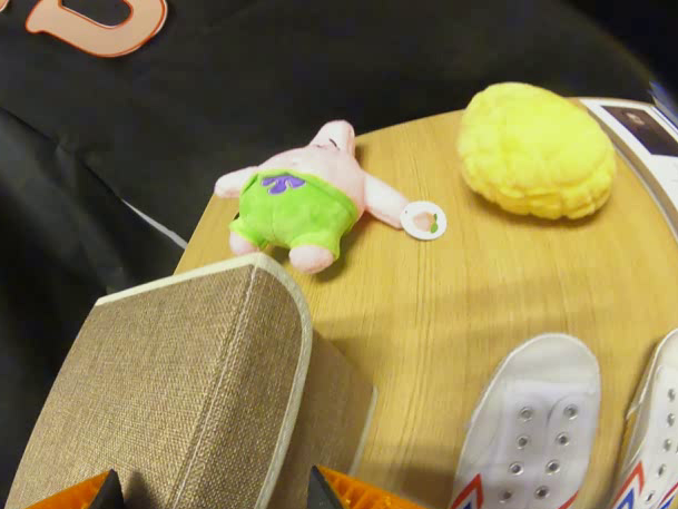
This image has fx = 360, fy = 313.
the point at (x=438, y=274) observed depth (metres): 0.316
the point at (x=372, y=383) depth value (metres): 0.261
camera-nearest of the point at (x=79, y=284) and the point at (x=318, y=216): point at (x=318, y=216)
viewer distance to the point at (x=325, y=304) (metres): 0.352
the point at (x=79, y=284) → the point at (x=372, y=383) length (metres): 0.799
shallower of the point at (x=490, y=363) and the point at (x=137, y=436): point at (x=137, y=436)
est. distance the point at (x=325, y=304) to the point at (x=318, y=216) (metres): 0.096
